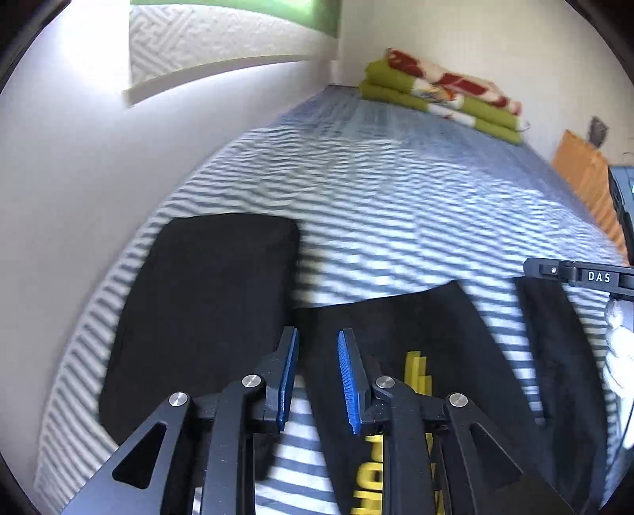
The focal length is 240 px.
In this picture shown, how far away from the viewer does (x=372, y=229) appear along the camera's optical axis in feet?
1.144

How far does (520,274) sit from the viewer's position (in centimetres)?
29.8

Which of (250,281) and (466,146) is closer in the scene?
(250,281)

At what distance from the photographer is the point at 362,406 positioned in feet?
0.215

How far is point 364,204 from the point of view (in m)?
0.388

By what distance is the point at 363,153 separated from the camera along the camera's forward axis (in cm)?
51.7

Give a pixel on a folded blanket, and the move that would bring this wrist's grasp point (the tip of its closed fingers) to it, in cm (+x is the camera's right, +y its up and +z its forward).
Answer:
(444, 91), offset (61.7, 91.2, 71.1)

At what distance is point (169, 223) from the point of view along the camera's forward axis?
272mm

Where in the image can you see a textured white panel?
[206, 44]

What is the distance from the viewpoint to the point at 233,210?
0.371 metres

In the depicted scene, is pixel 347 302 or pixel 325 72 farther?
pixel 325 72

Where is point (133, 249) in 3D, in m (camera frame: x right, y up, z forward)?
(-0.310, 0.033, 0.316)

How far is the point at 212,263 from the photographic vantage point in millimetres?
239

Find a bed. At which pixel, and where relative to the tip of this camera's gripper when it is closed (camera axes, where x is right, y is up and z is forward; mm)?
(396, 198), offset (137, 159, 272)

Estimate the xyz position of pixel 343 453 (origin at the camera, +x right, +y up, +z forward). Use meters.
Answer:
(0.021, -0.159, 0.165)

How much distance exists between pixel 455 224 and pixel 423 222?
64mm

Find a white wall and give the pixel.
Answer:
[60,178]

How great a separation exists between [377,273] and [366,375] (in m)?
0.227

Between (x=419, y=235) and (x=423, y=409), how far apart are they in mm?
318

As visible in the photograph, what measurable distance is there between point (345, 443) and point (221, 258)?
217 millimetres

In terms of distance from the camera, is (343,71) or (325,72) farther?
(343,71)
